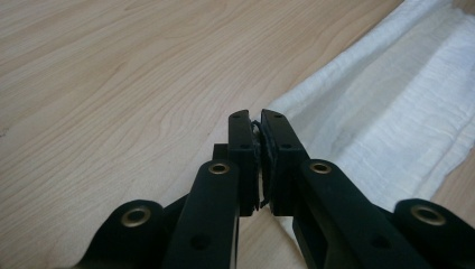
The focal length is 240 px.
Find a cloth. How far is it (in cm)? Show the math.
Pixel: (380, 111)
Edge pixels: (356, 42), (453, 169)
Size in pixels = √((453 − 356)² + (169 − 42)²) = 160 px
True size ≈ 12.2 cm
Distance = focal length × true size ÷ size in pixels = 240 × 12.2 ÷ 160 = 18.3 cm
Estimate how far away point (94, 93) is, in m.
0.195
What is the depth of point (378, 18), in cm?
25.0
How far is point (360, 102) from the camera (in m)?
0.196
